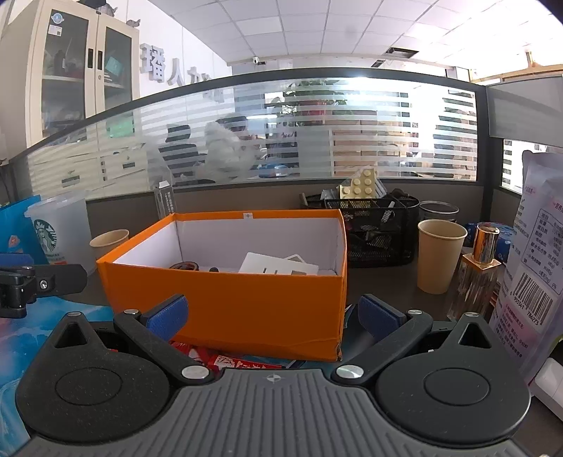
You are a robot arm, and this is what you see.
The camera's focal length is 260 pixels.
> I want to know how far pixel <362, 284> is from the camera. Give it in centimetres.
The depth is 38.0 centimetres.
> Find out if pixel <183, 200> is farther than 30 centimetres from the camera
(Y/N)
Y
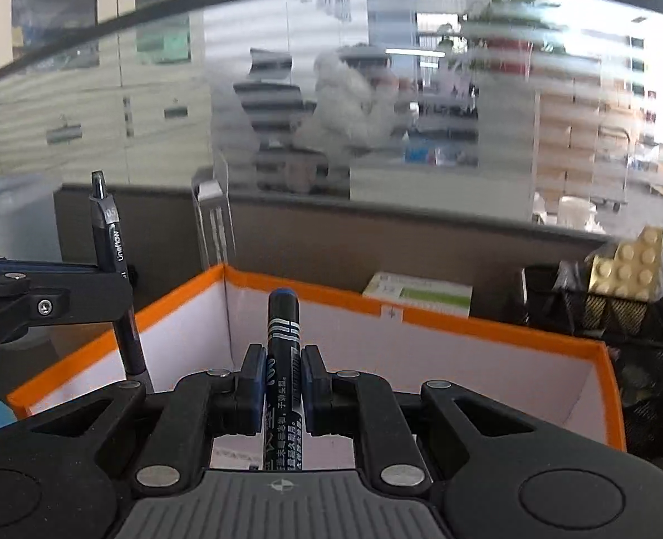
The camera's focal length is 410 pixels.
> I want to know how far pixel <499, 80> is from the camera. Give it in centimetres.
The depth is 29.2 centimetres.
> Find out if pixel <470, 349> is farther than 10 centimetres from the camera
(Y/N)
Y
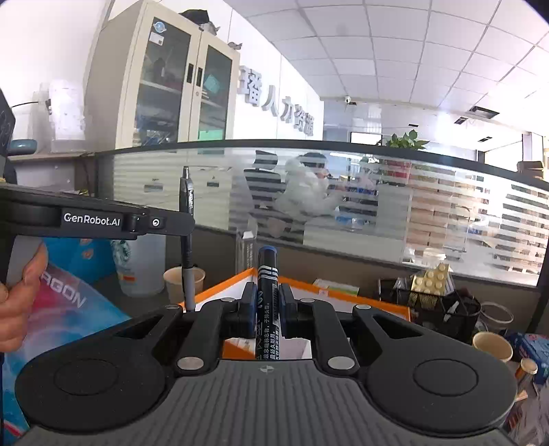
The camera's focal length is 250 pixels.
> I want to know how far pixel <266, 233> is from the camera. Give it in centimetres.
The depth is 57.3 centimetres.
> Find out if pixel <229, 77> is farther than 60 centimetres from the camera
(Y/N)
Y
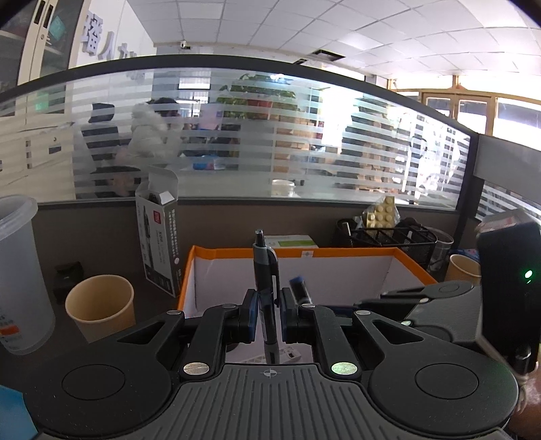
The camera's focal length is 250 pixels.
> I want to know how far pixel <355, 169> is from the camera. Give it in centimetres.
The depth is 42.0 centimetres.
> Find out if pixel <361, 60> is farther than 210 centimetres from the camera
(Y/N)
Y
